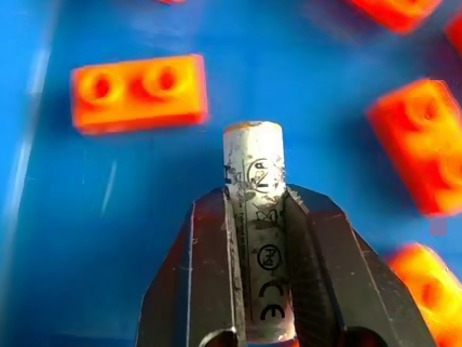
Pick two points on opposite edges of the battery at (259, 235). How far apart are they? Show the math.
True size ~ 4.9 cm
Edges: (251, 122), (267, 342)
Size in the image = sqrt((267 - 251)**2 + (342 - 122)**2) = 221 px
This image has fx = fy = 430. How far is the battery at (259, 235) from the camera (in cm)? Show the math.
Depth = focal length * true size / size in the image = 430 * 4.9 / 221 = 9.5 cm
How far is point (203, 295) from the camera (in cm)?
6.5
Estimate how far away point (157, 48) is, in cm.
12.8
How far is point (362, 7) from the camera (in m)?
0.126
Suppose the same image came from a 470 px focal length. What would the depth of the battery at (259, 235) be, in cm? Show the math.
Depth = focal length * true size / size in the image = 470 * 4.9 / 221 = 10.4 cm
